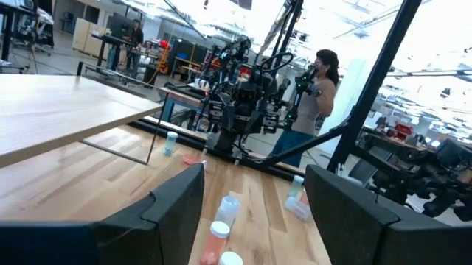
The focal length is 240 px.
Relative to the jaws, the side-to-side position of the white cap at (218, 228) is 36 mm to the left.
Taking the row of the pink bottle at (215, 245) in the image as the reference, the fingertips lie above it.
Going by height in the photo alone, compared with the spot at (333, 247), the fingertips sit higher.
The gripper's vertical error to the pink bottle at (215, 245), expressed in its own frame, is 200 mm down.
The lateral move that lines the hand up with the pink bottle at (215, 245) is 41 mm to the left.
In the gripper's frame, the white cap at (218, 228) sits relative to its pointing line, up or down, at 174 mm down.
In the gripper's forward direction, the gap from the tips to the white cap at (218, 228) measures 162 mm.
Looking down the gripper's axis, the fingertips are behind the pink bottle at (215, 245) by 159 mm.
